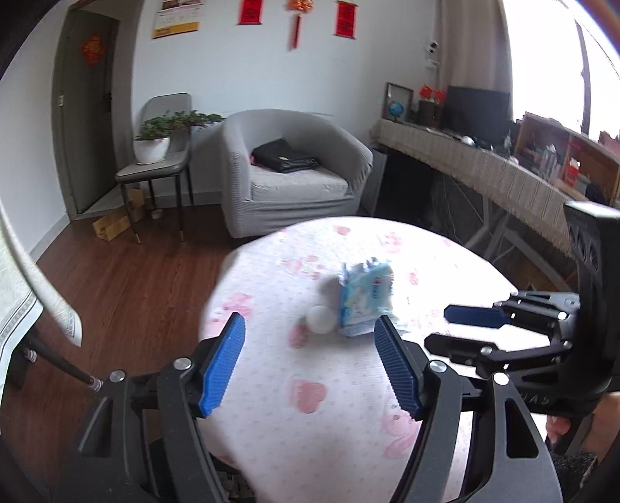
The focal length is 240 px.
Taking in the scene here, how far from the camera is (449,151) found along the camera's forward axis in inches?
36.45

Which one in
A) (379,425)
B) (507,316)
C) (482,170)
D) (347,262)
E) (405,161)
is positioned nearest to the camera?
(507,316)

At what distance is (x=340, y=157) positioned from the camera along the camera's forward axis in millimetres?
1164

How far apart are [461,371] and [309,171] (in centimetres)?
115.5

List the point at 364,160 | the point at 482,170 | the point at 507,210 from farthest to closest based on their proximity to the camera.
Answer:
the point at 364,160 > the point at 482,170 > the point at 507,210

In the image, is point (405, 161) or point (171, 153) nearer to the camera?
point (171, 153)

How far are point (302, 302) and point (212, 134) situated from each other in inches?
57.66

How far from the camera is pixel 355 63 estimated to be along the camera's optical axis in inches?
47.45

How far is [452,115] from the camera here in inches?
49.01

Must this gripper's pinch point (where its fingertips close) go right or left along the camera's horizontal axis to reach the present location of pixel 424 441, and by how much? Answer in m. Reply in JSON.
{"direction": "right", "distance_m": 0.031}

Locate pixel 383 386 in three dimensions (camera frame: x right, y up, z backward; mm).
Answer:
(67, -117, -184)

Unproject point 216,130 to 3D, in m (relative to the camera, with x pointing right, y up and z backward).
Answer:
(-0.583, 0.810, -1.290)

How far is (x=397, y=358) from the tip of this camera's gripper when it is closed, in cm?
5.9

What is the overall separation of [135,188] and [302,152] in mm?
1271

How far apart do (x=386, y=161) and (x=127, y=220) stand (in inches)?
69.66

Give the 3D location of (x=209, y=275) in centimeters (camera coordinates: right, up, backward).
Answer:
(-45.2, -8.5, -102.2)

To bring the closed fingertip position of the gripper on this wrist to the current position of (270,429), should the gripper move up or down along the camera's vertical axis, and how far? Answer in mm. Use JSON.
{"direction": "down", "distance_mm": 98}

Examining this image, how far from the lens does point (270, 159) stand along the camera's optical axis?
1.162 meters

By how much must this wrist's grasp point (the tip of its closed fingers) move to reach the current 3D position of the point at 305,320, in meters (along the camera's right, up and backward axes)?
(-0.002, -0.031, -0.110)

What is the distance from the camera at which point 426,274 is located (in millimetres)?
326

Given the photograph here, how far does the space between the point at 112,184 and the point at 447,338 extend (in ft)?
9.645

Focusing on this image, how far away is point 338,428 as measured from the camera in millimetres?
150

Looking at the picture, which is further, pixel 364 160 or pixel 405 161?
pixel 405 161

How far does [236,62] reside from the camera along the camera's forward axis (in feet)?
3.504

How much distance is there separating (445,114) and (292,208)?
4.547 feet

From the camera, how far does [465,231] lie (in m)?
1.316
